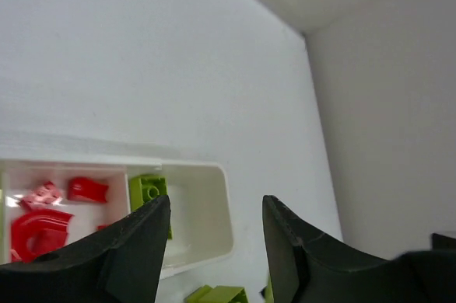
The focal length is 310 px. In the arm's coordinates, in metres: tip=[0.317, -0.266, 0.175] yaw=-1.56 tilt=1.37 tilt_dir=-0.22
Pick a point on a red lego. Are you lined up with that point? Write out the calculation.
Red lego: at (84, 189)
Where the gripper would land, going straight down: (74, 238)
Error right in the image ≈ -0.007 m, ignoring height (the point only appears right of the landing spot because of the viewpoint)
Error up in the image ≈ 0.037 m
Image right, in the arm's axes = (cos(yaw), sin(yaw)) = (cos(-1.56), sin(-1.56)) = (0.011, -1.000)
Image up, in the arm's axes = (-sin(yaw), cos(yaw)) = (1.000, 0.011)
Move = error right · image right + error up · image up = -0.007 · (0.011, -1.000) + 0.037 · (1.000, 0.011) = (0.037, 0.007) m
Goal = tip + move = (0.317, -0.266) + (0.037, 0.007) = (0.354, -0.259) m
Distance to move = √(0.037² + 0.007²) = 0.038 m
Lined up (within 0.02 m)? 0.038 ≥ 0.02, so no
